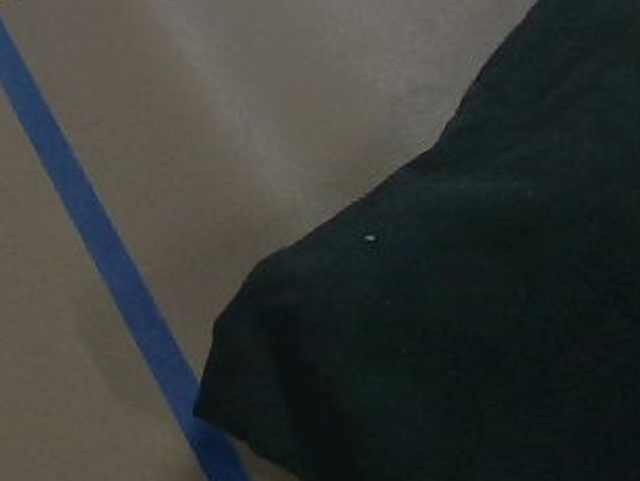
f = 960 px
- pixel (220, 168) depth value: 29 cm
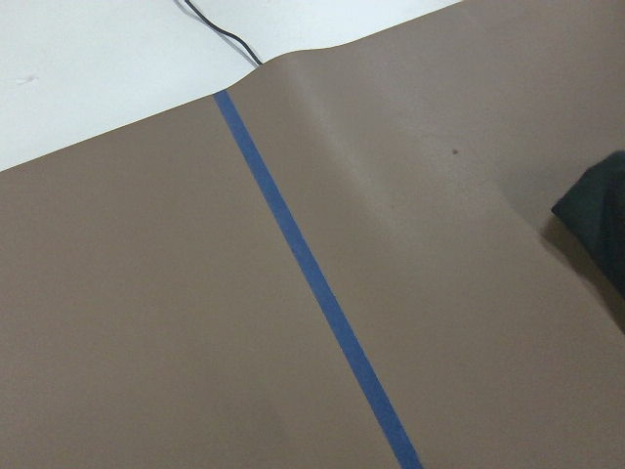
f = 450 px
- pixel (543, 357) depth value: 24 cm
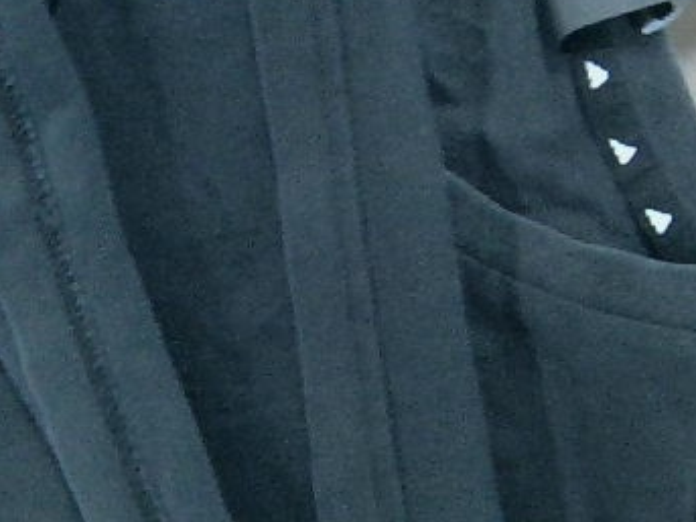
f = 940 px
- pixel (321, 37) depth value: 23 cm
